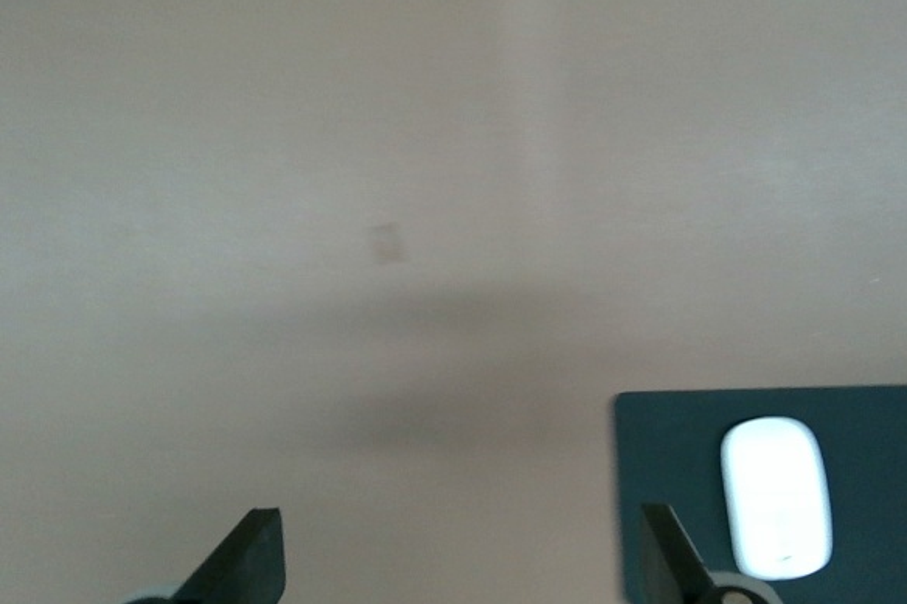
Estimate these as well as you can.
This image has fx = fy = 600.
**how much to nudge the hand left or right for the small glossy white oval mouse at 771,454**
Looks like 0.192 meters right.

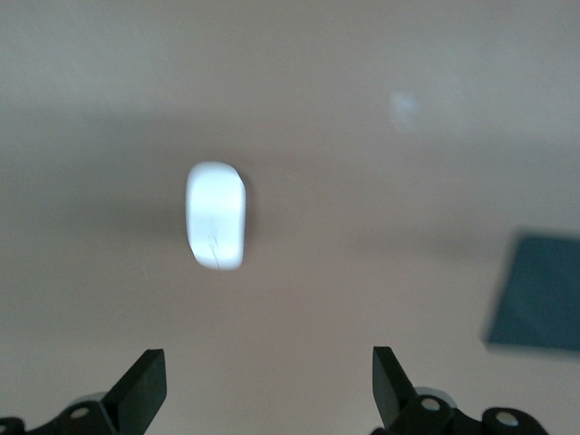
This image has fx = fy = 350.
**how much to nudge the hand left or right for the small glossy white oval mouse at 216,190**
Looks like 0.073 meters left.

